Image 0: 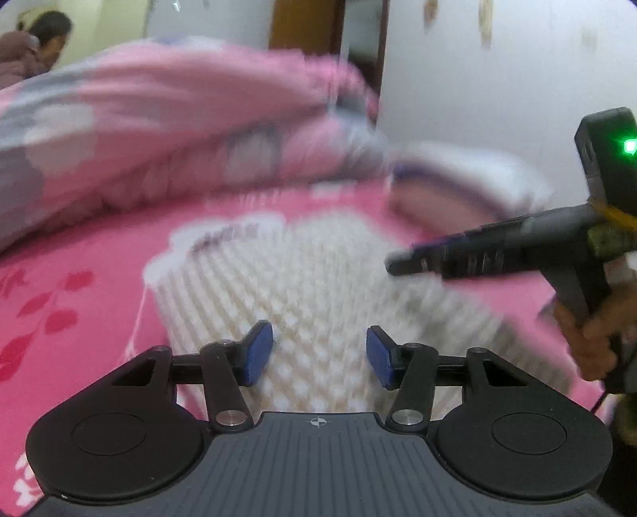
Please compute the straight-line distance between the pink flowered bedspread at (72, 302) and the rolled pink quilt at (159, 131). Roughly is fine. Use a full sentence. Between the pink flowered bedspread at (72, 302) and the rolled pink quilt at (159, 131), the distance is 31 cm.
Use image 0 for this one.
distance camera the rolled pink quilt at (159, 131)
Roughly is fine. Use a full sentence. The rolled pink quilt at (159, 131) lies at roughly 41 cm from the camera.
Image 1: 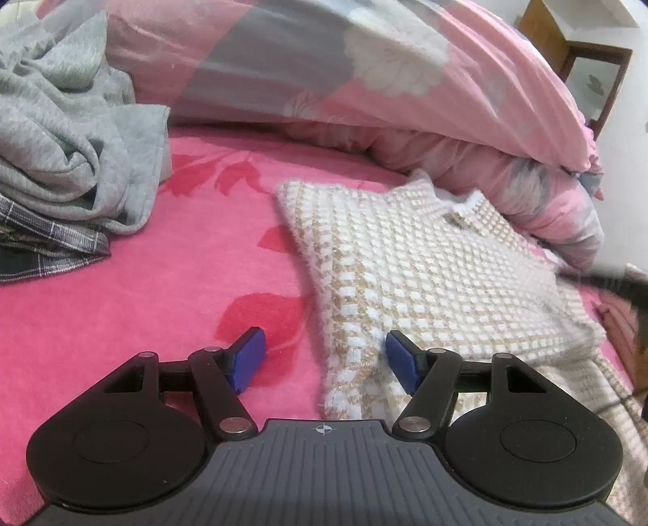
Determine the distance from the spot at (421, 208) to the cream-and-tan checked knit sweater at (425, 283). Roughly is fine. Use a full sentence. The straight-line distance between the spot at (421, 208) and the cream-and-tan checked knit sweater at (425, 283) is 17 cm.
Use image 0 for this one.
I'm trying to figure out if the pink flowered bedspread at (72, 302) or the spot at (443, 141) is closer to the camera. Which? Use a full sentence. When the pink flowered bedspread at (72, 302) and the spot at (443, 141) are compared by distance to the camera, the closer is the pink flowered bedspread at (72, 302).
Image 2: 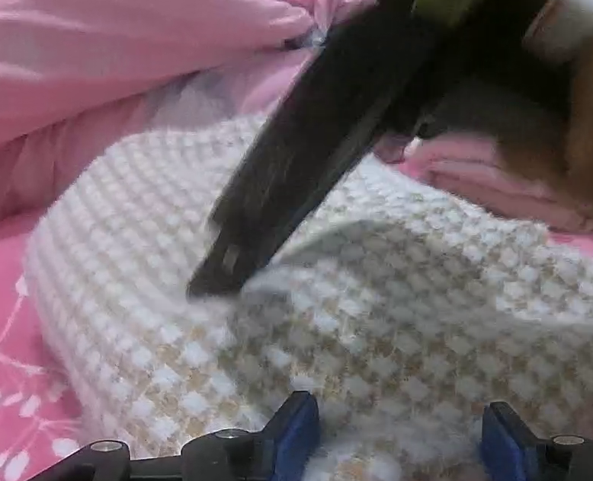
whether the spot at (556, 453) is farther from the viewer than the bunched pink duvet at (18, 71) No
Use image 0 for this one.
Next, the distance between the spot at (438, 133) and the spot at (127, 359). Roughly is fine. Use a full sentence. The distance from the spot at (438, 133) to the spot at (127, 359) is 180 cm.
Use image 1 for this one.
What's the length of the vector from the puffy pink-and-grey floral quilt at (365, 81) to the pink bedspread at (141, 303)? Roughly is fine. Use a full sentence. A string stretched from the puffy pink-and-grey floral quilt at (365, 81) to the pink bedspread at (141, 303) would measure 30 cm.
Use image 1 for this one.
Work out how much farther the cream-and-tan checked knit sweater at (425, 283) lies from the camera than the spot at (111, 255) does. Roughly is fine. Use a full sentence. With the spot at (111, 255) set to zero depth, the cream-and-tan checked knit sweater at (425, 283) sits at 6 cm.
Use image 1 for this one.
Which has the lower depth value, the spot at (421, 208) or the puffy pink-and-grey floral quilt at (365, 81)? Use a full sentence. For the spot at (421, 208) versus the puffy pink-and-grey floral quilt at (365, 81), closer to the camera is the puffy pink-and-grey floral quilt at (365, 81).
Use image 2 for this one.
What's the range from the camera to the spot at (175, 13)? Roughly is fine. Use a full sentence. The z-distance from the camera to the spot at (175, 13) is 66 cm.
